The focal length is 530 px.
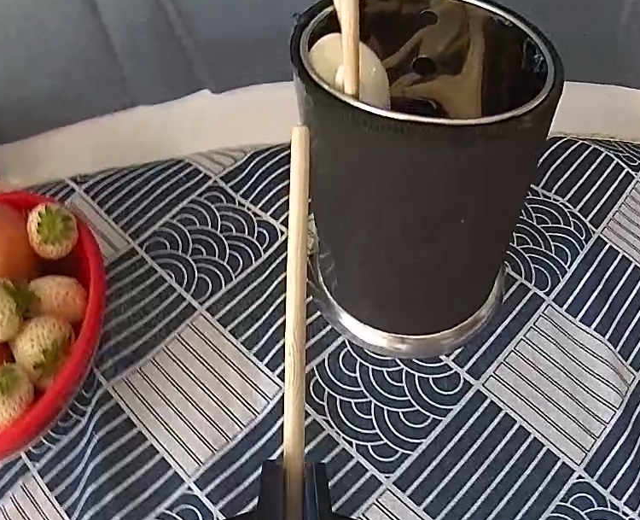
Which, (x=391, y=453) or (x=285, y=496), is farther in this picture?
(x=391, y=453)

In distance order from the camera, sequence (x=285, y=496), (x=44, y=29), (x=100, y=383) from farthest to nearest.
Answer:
1. (x=44, y=29)
2. (x=100, y=383)
3. (x=285, y=496)

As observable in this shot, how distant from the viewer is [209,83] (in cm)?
40.9

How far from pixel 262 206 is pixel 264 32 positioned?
0.453ft

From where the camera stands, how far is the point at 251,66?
15.70 inches

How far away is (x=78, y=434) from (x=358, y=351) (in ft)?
0.560

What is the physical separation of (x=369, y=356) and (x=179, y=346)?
0.363 ft

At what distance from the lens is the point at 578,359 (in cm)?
27.7

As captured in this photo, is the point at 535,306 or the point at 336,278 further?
the point at 535,306

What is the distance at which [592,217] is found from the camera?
33.3cm

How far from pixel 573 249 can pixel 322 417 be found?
0.636ft

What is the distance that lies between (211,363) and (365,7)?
205mm

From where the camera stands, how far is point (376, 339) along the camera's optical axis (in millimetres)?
285

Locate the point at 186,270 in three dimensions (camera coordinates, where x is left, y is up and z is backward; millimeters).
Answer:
(84, -5, -327)

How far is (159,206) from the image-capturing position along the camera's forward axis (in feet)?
1.164

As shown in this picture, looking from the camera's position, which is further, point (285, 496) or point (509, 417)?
point (509, 417)

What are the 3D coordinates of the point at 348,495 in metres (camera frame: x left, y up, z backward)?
(-0.016, -0.118, -0.245)

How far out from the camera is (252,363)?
289 millimetres

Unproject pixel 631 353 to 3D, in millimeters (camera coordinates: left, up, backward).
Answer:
(-191, -49, -277)

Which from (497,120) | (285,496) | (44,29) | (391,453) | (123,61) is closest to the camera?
(285,496)

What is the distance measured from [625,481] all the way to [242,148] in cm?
33.5

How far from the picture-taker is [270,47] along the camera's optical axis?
0.383m

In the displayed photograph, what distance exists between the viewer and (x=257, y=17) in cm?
35.8
